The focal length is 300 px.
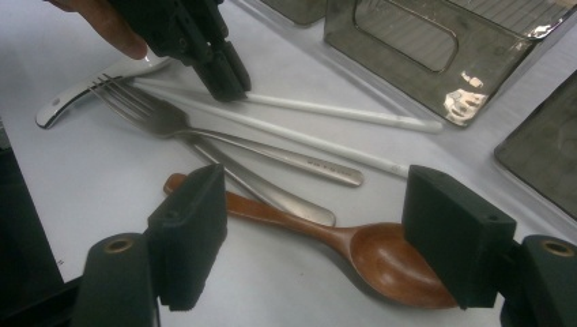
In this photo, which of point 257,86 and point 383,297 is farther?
point 257,86

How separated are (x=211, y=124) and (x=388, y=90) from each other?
5.72 inches

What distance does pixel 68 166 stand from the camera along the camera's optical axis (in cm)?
20.0

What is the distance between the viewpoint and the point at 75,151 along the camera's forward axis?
0.680 feet

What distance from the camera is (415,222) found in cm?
9.5

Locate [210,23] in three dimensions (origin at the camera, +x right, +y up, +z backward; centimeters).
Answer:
(-5.5, 9.8, -20.7)

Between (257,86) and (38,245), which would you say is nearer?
(38,245)

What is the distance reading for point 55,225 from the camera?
177 millimetres

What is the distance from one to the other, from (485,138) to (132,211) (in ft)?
0.820

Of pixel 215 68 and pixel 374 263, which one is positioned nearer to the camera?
pixel 374 263

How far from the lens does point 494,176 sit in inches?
7.87

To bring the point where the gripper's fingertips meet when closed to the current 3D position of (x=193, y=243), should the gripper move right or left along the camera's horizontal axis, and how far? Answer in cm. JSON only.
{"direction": "left", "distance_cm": 3.2}

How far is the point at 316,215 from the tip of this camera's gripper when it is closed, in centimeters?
7.0

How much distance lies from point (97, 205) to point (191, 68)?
0.134 meters

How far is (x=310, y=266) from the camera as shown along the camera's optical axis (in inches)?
6.53

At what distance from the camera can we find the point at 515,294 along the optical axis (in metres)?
0.065

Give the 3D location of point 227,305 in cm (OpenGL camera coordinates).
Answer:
(-3.1, -7.4, -15.4)

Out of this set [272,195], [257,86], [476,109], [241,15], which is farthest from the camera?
[241,15]

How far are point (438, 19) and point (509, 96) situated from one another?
110mm

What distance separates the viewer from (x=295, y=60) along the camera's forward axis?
0.868 feet

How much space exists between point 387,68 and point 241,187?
151 millimetres

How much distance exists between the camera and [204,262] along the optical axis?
3.11 inches

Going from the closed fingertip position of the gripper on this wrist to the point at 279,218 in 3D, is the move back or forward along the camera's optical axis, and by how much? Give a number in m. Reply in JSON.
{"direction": "forward", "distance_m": 0.058}

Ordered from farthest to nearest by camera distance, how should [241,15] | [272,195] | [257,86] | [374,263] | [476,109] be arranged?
[241,15] → [257,86] → [476,109] → [272,195] → [374,263]

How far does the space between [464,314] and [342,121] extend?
14.1 centimetres

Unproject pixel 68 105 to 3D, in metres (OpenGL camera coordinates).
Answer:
(-0.165, 0.044, -0.221)

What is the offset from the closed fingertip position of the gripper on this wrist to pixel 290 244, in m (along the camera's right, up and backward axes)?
(-0.007, -0.041, -0.060)
